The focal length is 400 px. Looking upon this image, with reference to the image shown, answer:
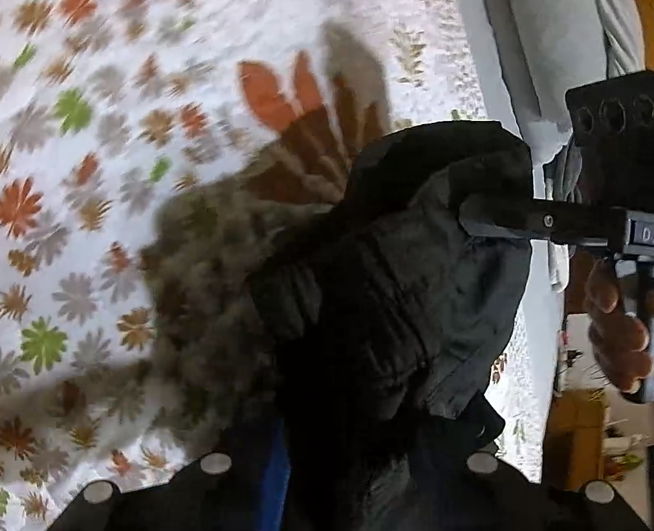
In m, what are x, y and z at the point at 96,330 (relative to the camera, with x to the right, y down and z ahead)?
(-0.064, 0.017, 0.096)

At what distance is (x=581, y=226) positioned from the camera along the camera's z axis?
5.54 inches

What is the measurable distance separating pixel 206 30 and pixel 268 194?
7.3 cm

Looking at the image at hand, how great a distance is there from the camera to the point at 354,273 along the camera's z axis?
109 millimetres

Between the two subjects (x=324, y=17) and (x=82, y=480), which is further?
(x=324, y=17)

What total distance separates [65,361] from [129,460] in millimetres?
36

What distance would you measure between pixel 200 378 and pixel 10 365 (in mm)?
65

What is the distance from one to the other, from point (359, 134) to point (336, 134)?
0.098 feet

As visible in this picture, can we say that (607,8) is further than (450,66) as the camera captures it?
Yes

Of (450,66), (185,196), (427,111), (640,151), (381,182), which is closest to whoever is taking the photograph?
(185,196)

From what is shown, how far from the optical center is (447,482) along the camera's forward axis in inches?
2.86

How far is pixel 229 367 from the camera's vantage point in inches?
5.41

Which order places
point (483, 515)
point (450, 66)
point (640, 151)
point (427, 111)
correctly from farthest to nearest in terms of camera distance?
point (450, 66)
point (427, 111)
point (640, 151)
point (483, 515)

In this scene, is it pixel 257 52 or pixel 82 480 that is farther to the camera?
pixel 257 52

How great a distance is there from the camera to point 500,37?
2.855 ft

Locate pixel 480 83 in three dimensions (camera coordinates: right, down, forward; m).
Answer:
(0.275, -0.340, 0.642)

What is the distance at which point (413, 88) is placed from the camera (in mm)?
343

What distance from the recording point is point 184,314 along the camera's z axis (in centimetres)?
12.3

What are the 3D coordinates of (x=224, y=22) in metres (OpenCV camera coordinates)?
(-0.043, -0.100, 0.138)

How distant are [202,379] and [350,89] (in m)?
0.19

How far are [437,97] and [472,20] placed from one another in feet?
1.51

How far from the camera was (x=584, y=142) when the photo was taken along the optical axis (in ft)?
0.69

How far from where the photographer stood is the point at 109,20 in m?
0.09
